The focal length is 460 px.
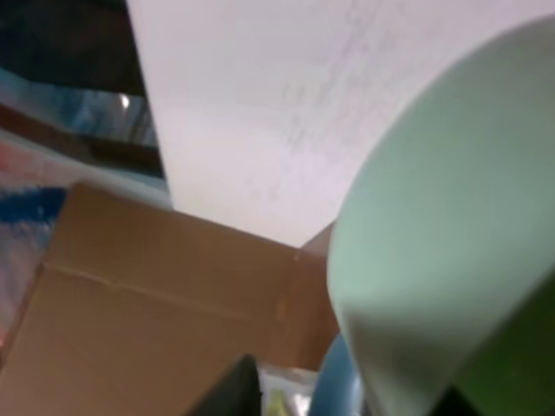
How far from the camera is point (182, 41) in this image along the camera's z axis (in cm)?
49.8

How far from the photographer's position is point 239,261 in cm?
121.1

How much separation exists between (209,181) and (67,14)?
0.659 metres

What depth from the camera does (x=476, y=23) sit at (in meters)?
0.348

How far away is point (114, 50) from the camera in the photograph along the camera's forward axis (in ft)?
4.003

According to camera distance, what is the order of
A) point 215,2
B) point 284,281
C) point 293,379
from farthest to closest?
point 284,281 > point 293,379 > point 215,2

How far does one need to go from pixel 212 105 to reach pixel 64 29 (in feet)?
2.660

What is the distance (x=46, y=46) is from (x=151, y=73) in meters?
0.781

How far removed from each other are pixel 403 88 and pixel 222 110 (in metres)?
0.254

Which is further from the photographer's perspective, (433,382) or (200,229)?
(200,229)

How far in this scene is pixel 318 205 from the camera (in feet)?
2.832

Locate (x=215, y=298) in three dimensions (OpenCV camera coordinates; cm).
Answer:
(-15.4, 23.1, 118.2)

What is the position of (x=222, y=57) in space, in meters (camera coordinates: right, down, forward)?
(-0.057, -0.159, 0.499)

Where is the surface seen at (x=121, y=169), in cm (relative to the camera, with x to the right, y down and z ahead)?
(-39.0, -9.6, 121.0)

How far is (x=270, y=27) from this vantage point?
43.0 centimetres

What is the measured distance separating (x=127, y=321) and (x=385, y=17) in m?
0.978

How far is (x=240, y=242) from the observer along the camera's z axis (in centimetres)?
122.3

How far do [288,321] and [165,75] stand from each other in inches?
26.41

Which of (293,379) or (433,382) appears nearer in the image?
(433,382)

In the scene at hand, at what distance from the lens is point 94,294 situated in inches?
44.56

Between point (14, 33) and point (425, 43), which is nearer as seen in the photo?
point (425, 43)

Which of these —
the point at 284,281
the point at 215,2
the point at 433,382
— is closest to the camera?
the point at 433,382

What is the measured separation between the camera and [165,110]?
667 mm
